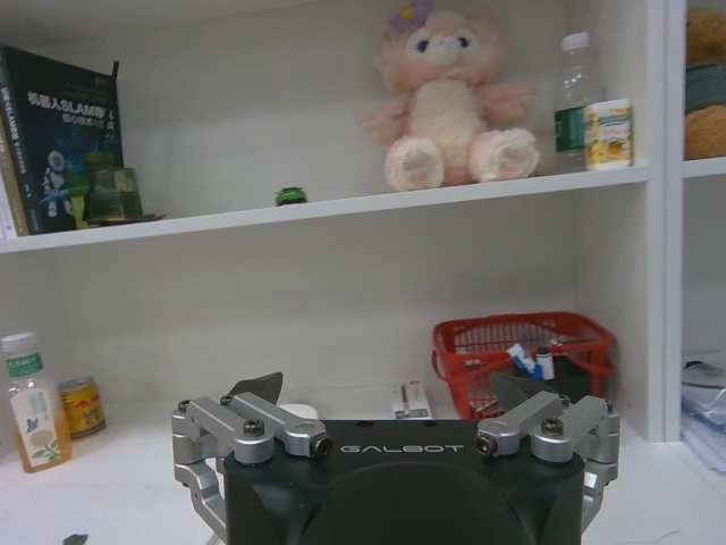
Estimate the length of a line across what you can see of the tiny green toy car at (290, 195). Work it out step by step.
Actual size ≈ 3.8 cm
Edges: (276, 197), (304, 194)
Size in the image = sqrt((304 - 276)^2 + (197 - 194)^2) = 28 px
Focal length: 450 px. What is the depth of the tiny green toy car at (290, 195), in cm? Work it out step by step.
Depth = focal length * actual size / size in the image = 450 * 3.8 / 28 = 61.1 cm
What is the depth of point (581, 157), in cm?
59.1
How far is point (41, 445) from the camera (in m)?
0.66
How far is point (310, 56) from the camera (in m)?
0.74
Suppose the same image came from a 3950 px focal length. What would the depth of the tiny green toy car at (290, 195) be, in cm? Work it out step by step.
Depth = focal length * actual size / size in the image = 3950 * 3.8 / 28 = 536.1 cm
